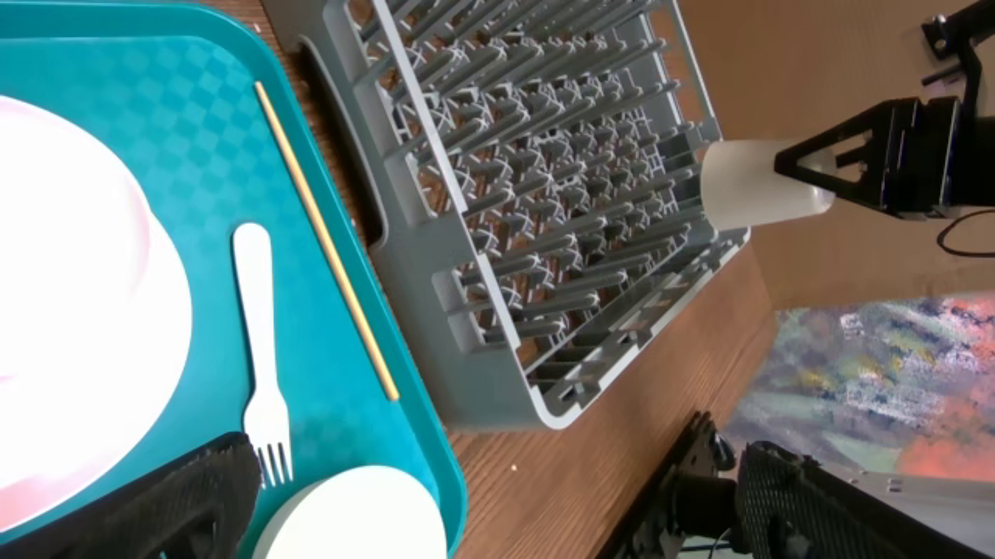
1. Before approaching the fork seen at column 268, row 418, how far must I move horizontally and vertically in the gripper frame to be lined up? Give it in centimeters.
left: 13.9cm, down: 13.5cm
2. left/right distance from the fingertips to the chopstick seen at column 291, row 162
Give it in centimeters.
left: 14.2cm
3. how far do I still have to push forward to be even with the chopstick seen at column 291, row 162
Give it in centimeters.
27.4cm
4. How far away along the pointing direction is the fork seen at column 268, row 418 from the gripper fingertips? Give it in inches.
6.5in
